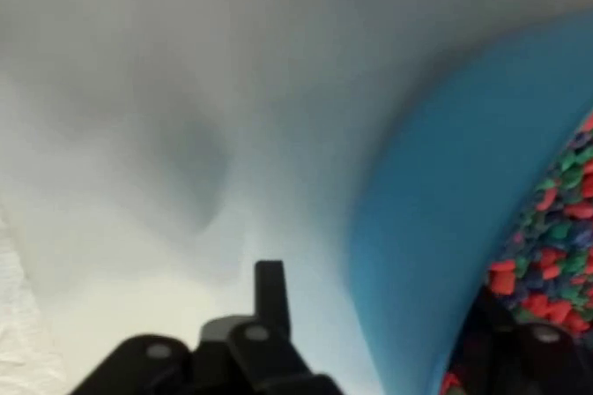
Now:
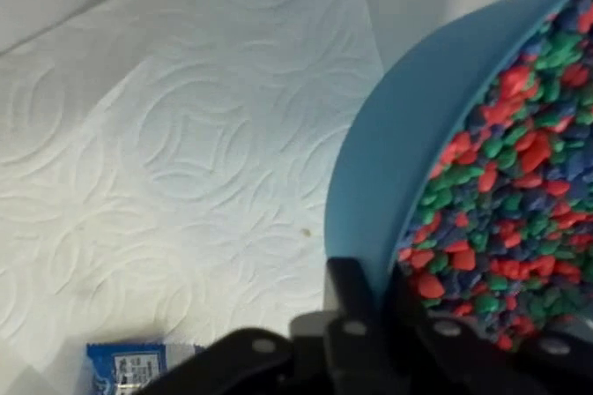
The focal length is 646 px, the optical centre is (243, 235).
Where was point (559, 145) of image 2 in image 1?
moved
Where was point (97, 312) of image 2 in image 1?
out of view
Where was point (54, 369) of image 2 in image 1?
out of view
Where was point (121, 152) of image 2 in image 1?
out of view
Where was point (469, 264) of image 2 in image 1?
moved
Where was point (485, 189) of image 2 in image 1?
moved
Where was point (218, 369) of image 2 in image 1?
on the gripper
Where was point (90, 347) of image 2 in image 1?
out of view
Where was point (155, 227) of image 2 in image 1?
out of view
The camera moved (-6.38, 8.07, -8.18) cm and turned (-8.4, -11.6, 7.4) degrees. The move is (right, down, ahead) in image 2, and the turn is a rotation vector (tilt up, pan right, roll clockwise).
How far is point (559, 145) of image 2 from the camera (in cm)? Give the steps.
Match in image 1: it moved, so can't triangulate
Estimated depth: about 19.3 cm
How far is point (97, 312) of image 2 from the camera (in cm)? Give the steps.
Match in image 1: out of view, so can't triangulate
Estimated depth: about 25.8 cm
